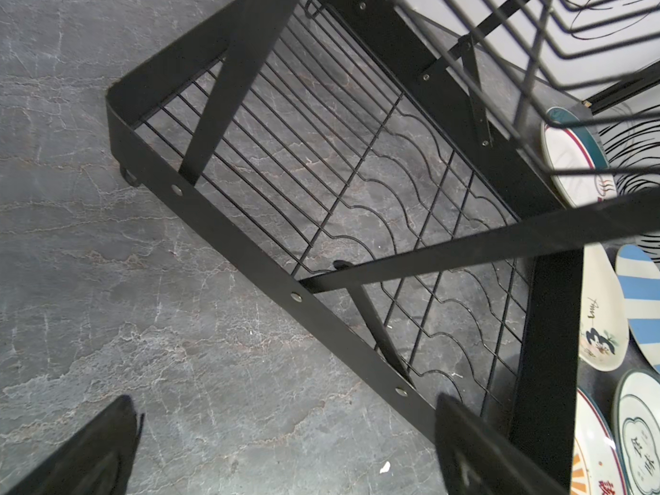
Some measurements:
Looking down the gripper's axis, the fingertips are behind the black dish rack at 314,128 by 251mm.
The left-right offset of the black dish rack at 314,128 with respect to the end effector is 29mm to the right.
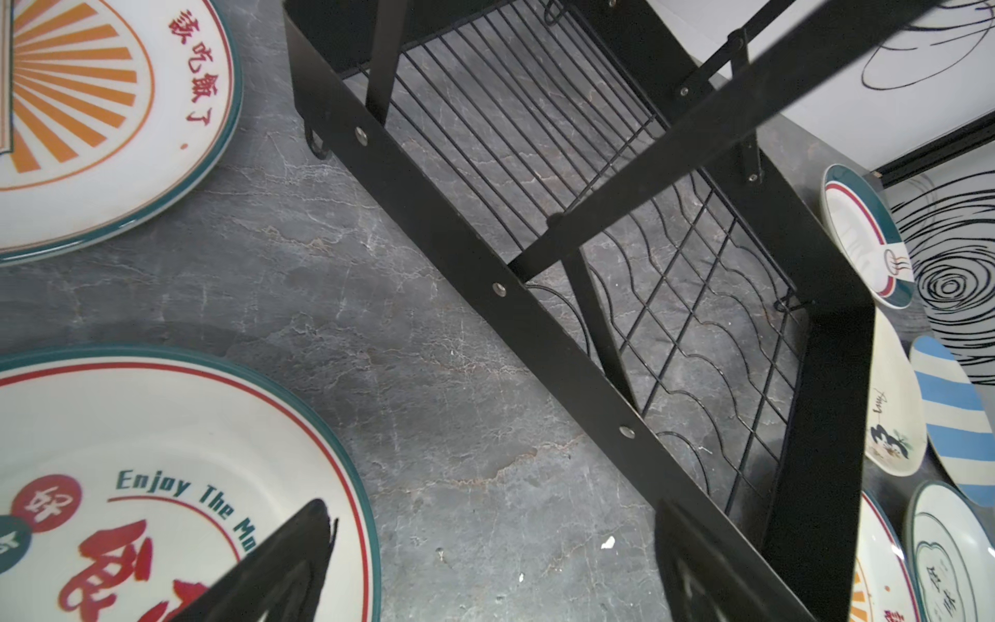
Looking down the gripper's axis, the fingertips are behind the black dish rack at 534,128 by 263mm.
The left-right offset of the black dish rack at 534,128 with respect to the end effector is 38mm to the right.
